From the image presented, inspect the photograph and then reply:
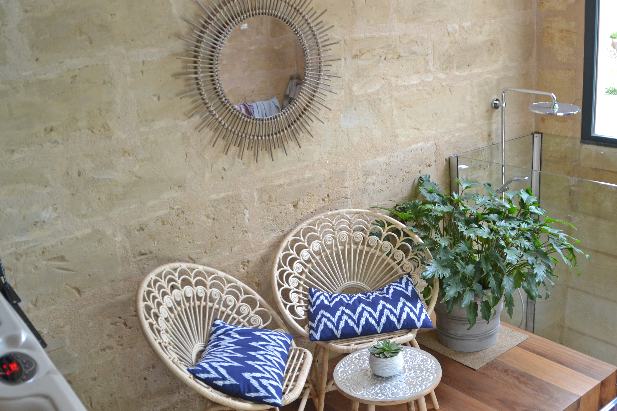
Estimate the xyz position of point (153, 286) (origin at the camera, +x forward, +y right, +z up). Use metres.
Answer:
(2.28, -0.58, -0.31)

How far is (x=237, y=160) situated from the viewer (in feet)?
8.19

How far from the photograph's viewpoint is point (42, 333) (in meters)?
2.15

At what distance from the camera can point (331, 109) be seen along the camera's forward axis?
2.74 metres

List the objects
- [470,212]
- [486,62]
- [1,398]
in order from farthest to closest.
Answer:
[486,62], [470,212], [1,398]

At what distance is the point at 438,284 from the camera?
254 centimetres

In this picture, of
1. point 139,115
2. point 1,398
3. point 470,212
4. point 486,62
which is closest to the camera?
point 1,398

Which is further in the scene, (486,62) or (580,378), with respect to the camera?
(486,62)

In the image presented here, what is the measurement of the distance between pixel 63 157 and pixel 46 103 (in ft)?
0.61

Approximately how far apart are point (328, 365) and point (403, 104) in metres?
1.35

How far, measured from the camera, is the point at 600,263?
2741 millimetres

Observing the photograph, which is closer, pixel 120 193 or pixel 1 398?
pixel 1 398

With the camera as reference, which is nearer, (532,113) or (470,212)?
(470,212)

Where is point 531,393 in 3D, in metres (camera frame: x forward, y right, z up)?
(2.52, 0.96, -0.81)

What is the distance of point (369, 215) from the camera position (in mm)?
2791

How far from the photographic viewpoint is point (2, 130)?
6.51 feet

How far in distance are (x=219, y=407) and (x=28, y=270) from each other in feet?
2.66

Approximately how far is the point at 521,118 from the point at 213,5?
2053mm

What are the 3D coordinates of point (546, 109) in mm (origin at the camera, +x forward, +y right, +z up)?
(2802, 1127, 455)

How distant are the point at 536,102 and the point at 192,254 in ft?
7.28

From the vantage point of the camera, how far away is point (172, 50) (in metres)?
2.27

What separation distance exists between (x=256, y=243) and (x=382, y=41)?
113 centimetres

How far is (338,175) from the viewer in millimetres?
2830
